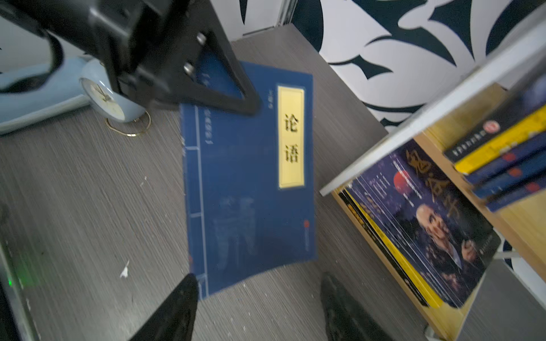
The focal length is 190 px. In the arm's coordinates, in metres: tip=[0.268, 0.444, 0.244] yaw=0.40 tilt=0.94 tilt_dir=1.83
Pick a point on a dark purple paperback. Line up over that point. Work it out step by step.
Dark purple paperback: pixel (440, 232)
Where the gripper would land: (245, 277)
Gap right in the picture ≈ 0.307 m
Gap up in the picture ≈ 0.058 m
Picture right, in the arm's axes = (cos(yaw), sin(yaw)) = (cos(0.40), sin(0.40)) = (0.921, 0.389)
Picture up, in the arm's axes = (-sin(yaw), cos(yaw)) = (-0.389, 0.921)
Move = gap right × picture right + gap up × picture up = 0.307 × (0.921, 0.389) + 0.058 × (-0.389, 0.921) = (0.260, 0.173) m
New position = tip + move = (0.268, 0.444) + (0.260, 0.173) = (0.528, 0.617) m
Length of the move = √(0.260² + 0.173²) = 0.312 m
Lined up already (within 0.02 m)? 0.312 ≥ 0.02, so no
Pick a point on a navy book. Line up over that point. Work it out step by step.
Navy book: pixel (247, 155)
Where the gripper would land: (245, 277)
Gap right in the picture ≈ -0.008 m
Gap up in the picture ≈ 0.089 m
Picture right, in the arm's axes = (cos(yaw), sin(yaw)) = (cos(0.40), sin(0.40)) = (0.921, 0.389)
Picture up, in the arm's axes = (-sin(yaw), cos(yaw)) = (-0.389, 0.921)
Move = gap right × picture right + gap up × picture up = -0.008 × (0.921, 0.389) + 0.089 × (-0.389, 0.921) = (-0.042, 0.079) m
New position = tip + move = (0.268, 0.444) + (-0.042, 0.079) = (0.226, 0.523) m
Length of the move = √((-0.042)² + 0.079²) = 0.089 m
Lined up already (within 0.02 m)? 0.089 ≥ 0.02, so no
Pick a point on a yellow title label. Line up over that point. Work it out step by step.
Yellow title label: pixel (291, 96)
Where the gripper would land: (245, 277)
Gap right in the picture ≈ 0.032 m
Gap up in the picture ≈ 0.151 m
Picture right, in the arm's axes = (cos(yaw), sin(yaw)) = (cos(0.40), sin(0.40)) = (0.921, 0.389)
Picture up, in the arm's axes = (-sin(yaw), cos(yaw)) = (-0.389, 0.921)
Move = gap right × picture right + gap up × picture up = 0.032 × (0.921, 0.389) + 0.151 × (-0.389, 0.921) = (-0.029, 0.152) m
New position = tip + move = (0.268, 0.444) + (-0.029, 0.152) = (0.239, 0.596) m
Length of the move = √((-0.029)² + 0.152²) = 0.155 m
Lined up already (within 0.02 m)? 0.155 ≥ 0.02, so no
